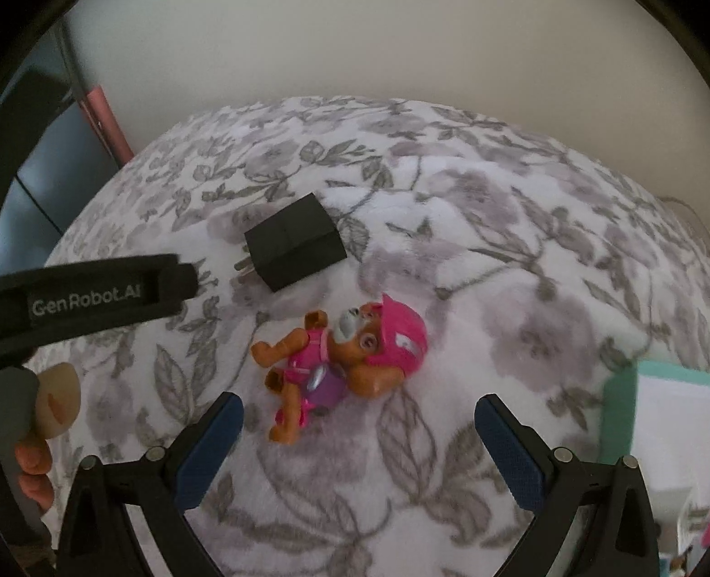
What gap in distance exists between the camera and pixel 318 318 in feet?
0.465

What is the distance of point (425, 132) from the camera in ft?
0.839

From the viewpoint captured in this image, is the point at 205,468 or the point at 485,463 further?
the point at 485,463

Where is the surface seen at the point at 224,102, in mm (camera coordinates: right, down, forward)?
(-298, -436, 489)

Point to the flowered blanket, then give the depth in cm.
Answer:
(511, 273), 13.7 cm

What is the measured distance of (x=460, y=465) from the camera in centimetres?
10.0

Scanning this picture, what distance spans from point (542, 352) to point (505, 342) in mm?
23

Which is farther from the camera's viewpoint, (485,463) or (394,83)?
(394,83)

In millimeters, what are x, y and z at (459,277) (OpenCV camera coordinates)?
(58, -7, 148)

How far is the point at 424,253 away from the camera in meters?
0.161

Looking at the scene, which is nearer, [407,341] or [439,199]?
[407,341]

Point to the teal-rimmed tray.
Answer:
(618, 415)

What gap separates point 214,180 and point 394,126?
20.6 centimetres

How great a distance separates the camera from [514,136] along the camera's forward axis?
24.5cm

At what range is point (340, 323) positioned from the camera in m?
0.114

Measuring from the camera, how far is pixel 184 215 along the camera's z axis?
0.237 metres

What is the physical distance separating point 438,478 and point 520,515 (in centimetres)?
4.9

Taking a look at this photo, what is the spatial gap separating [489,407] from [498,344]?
0.164 ft

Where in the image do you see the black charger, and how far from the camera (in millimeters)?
(295,240), 151 millimeters

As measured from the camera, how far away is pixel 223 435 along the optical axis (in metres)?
0.081

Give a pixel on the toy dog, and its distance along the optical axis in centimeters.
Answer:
(342, 360), 11.0 centimeters
